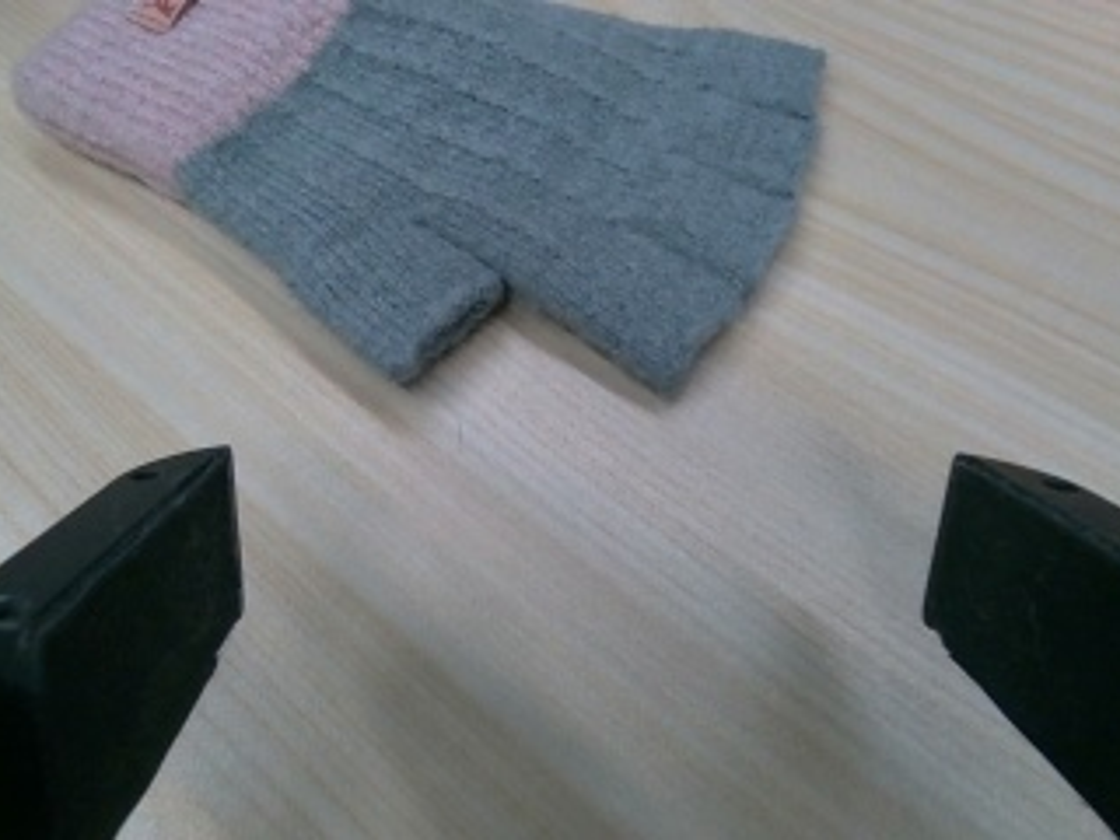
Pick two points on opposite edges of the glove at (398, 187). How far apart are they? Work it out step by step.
True size: about 13.6 cm
Opposite edges: (137, 177), (795, 203)
Apparent size = sqrt((795 - 137)^2 + (203 - 177)^2) = 659 px
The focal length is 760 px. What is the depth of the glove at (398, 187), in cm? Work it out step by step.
Distance = focal length * true size / apparent size = 760 * 13.6 / 659 = 15.7 cm
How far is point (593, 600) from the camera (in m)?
0.120
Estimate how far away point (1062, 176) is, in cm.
15.6
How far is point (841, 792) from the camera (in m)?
0.106
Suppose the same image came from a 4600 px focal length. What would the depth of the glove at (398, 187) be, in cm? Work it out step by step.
Distance = focal length * true size / apparent size = 4600 * 13.6 / 659 = 94.9 cm
